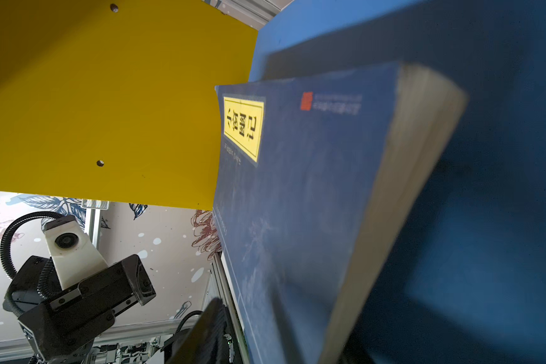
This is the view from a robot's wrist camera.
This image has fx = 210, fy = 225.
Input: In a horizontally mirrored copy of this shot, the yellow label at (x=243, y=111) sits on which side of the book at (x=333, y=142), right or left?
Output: right
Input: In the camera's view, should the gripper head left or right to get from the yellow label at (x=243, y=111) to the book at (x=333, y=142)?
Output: right
